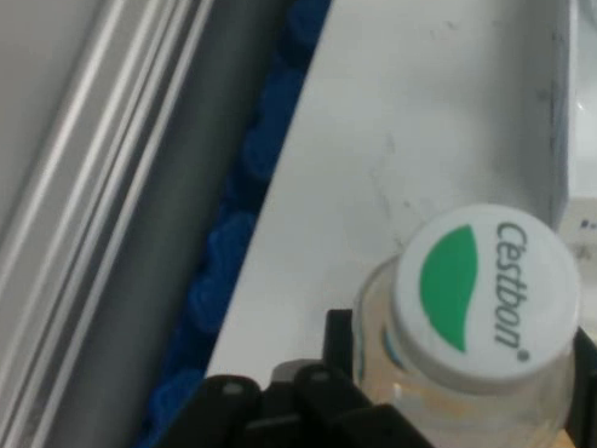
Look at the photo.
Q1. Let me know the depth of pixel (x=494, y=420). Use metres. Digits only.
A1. 0.144

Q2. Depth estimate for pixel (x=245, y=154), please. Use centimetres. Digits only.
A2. 69.0

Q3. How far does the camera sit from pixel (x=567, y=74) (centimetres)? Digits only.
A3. 35.9

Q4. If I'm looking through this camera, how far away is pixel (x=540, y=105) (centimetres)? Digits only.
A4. 43.3

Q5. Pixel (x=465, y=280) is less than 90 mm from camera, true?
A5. Nope

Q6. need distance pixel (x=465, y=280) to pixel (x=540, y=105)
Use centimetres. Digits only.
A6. 32.7

